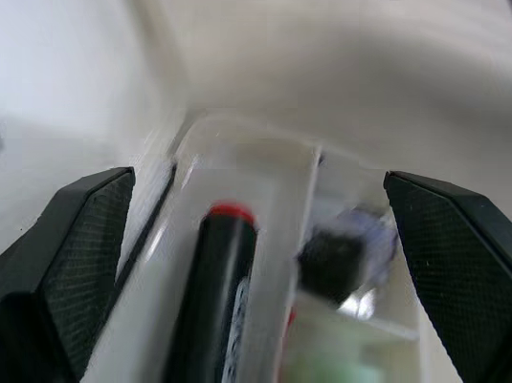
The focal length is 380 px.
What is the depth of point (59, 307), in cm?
6.0
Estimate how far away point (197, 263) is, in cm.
12.0
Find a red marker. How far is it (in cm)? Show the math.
Position in the image: (212, 298)
Opposite edges: (185, 291), (246, 300)
Apparent size = sqrt((246 - 185)^2 + (300 - 291)^2) = 62 px
Physical size: about 1.9 cm
Depth = focal length * physical size / apparent size = 380 * 1.9 / 62 = 11.6 cm
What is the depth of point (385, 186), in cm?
10.2
